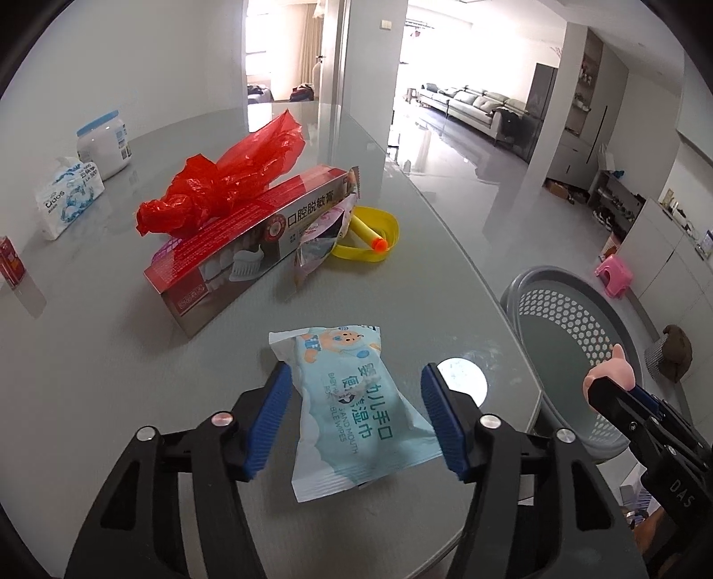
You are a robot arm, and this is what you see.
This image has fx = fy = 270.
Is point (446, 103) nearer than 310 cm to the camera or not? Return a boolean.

false

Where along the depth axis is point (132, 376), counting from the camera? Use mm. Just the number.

156

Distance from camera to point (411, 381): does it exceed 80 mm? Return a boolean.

true

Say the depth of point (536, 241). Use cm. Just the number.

176.5

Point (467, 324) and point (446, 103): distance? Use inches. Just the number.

243.5

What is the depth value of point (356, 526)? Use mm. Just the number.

117

